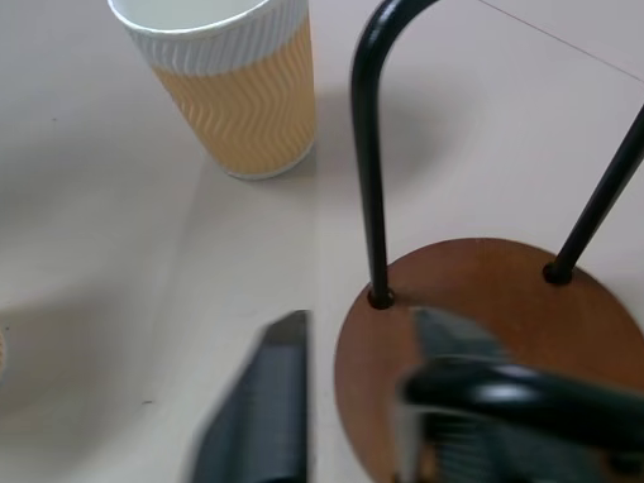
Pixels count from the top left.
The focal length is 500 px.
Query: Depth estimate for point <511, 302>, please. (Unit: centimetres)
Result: 17.5 cm
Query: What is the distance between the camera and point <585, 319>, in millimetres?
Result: 168 mm
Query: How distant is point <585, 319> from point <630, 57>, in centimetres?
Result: 15.2 cm
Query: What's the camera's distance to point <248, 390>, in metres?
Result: 0.070 m
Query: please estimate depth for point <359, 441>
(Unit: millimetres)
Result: 159 mm
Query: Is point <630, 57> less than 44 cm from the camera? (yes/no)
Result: yes
